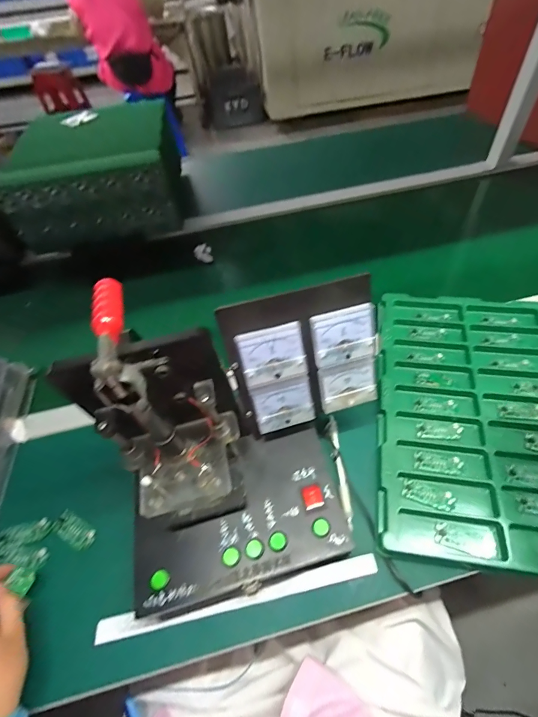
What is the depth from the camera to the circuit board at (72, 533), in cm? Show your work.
Edge pixels: (57, 518), (92, 544)
True size parallel to the image plane ≈ 5.2 cm
Size in the image = √((92 - 57)² + (544 - 518)²) = 44 px
Focal length ≈ 340 px
Depth = focal length × true size / size in the image = 340 × 5.2 / 44 = 40.2 cm
